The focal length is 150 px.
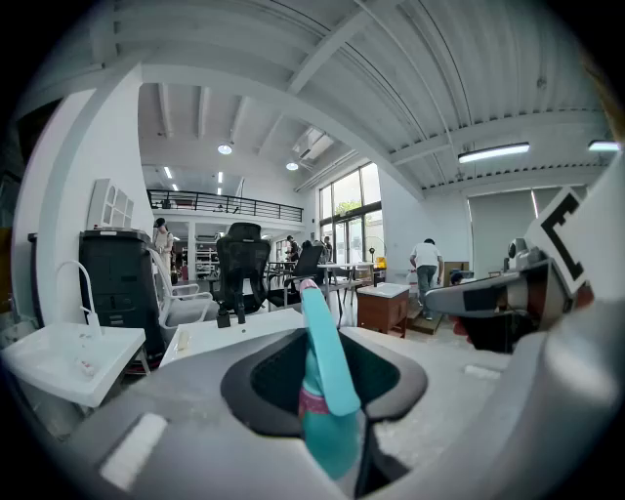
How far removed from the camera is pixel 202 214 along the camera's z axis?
4.759 meters

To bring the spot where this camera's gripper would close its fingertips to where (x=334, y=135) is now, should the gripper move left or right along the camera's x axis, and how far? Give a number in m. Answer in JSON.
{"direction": "right", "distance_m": 0.220}

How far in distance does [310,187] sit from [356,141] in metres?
5.094

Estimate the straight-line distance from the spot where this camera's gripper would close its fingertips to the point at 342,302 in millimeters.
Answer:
2736

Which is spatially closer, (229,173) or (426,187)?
(426,187)

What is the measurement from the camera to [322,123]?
1.305 meters

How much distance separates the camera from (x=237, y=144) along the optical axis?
4.728 metres

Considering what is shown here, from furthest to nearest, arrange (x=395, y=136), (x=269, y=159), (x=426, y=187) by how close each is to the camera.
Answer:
(x=269, y=159), (x=426, y=187), (x=395, y=136)

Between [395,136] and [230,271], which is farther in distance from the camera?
[395,136]

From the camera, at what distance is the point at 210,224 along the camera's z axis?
500.9 cm

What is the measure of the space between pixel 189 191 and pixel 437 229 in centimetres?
821.2

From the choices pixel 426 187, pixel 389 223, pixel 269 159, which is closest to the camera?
pixel 426 187

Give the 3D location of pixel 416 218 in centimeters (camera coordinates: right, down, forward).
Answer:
(259.8, -89.0, 331.0)

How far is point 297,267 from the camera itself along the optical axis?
1821mm

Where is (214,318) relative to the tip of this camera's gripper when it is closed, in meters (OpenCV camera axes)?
(-0.772, 0.448, 0.825)

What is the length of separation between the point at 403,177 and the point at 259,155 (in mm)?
5886

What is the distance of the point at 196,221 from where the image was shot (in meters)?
4.699

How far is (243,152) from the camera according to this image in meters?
5.084

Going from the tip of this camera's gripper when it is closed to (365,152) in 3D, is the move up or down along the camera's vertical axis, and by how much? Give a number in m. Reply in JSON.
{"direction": "up", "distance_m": 1.450}

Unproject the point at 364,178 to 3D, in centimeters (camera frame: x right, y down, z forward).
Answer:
(169.9, -257.3, 462.0)

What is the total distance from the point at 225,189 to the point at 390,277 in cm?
693.3

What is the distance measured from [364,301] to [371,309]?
111 mm

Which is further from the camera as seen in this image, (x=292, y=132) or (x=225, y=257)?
(x=292, y=132)

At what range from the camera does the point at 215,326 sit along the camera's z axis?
0.638m

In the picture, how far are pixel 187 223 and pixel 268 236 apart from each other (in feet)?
11.476

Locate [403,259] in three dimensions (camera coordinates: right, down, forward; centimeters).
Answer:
(237.1, 17.4, 361.1)

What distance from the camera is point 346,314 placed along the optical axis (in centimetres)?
210.3
